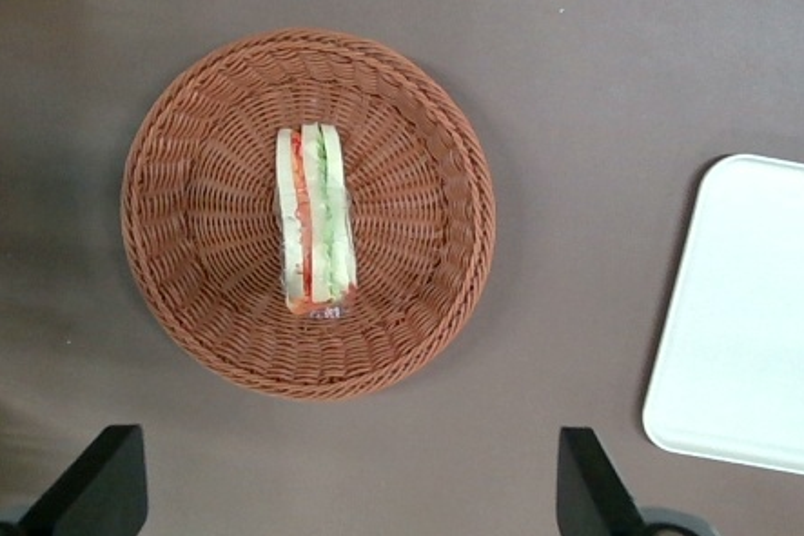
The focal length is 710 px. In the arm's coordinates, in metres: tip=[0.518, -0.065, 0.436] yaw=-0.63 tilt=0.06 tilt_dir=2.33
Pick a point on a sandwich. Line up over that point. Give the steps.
Sandwich: pixel (314, 220)
Where the gripper would land: (422, 195)
Offset right in the image ≈ -0.077 m
Offset up in the image ≈ -0.009 m
Image right, in the arm's axes = (cos(yaw), sin(yaw)) = (cos(-0.63), sin(-0.63)) = (0.808, -0.589)
Image up, in the arm's axes = (-sin(yaw), cos(yaw)) = (0.589, 0.808)
Move = offset right · image right + offset up · image up = -0.077 · (0.808, -0.589) + (-0.009) · (0.589, 0.808) = (-0.068, 0.038) m
New position = tip + move = (0.518, -0.065) + (-0.068, 0.038) = (0.450, -0.027) m
Distance to move = √((-0.068)² + 0.038²) = 0.078 m
Already lined up (within 0.02 m)? 0.078 ≥ 0.02, so no
